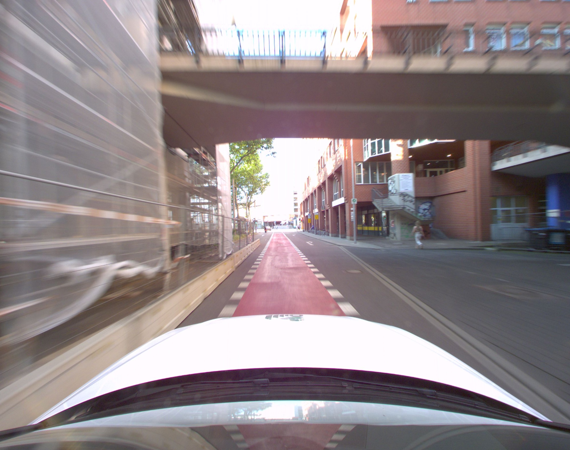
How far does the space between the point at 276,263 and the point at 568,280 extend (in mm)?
8517

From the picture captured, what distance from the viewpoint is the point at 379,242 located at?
17814 millimetres

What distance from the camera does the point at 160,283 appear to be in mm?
6602

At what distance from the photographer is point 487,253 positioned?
11199 mm

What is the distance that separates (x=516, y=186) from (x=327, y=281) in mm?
17800

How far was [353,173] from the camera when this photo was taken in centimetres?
1871

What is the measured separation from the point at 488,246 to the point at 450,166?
1131cm

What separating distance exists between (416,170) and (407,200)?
602cm

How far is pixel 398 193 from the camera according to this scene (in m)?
17.2

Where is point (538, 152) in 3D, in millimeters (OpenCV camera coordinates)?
(13825, -3930, 12964)

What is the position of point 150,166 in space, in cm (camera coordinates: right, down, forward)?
(-285, -123, 489)

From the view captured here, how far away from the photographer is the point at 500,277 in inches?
262

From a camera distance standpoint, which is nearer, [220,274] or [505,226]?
[220,274]

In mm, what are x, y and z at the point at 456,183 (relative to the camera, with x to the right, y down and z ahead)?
(12684, -3007, 17474)

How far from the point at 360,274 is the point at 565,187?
662 inches

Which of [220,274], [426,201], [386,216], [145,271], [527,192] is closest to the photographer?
[145,271]

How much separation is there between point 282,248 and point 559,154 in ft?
51.9

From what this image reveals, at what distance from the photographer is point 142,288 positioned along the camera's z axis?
601cm

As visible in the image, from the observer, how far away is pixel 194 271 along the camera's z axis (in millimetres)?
8437

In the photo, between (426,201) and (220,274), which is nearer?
(220,274)

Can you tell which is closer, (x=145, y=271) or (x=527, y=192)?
(x=145, y=271)

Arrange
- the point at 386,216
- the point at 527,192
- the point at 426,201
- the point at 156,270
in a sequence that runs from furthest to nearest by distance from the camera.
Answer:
the point at 386,216 > the point at 426,201 > the point at 527,192 > the point at 156,270

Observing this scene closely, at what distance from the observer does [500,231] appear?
53.3 feet
